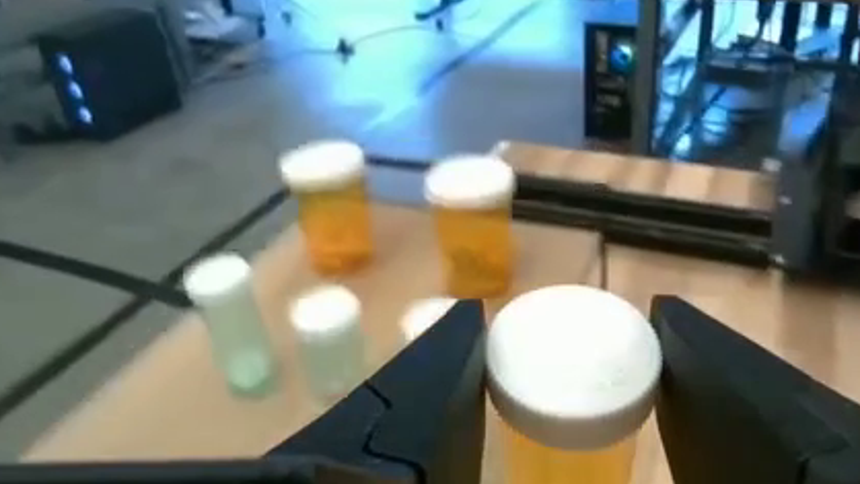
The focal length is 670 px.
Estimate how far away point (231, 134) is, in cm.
289.3
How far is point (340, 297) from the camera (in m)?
0.269
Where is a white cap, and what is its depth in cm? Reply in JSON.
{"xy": [570, 338], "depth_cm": 9.6}
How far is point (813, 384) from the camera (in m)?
0.075
